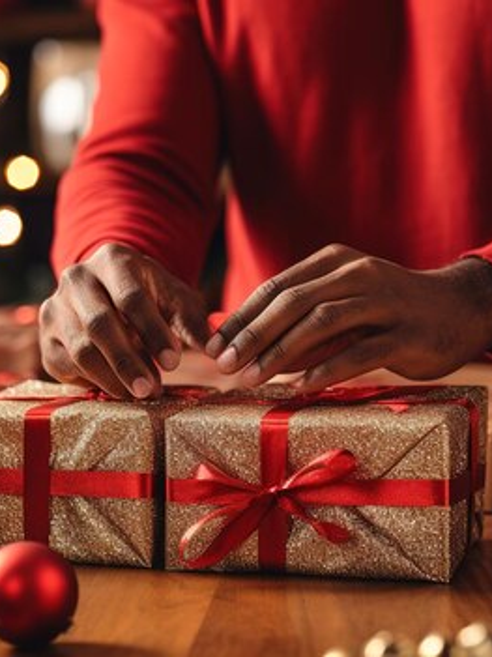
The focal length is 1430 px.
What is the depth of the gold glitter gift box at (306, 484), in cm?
98.2
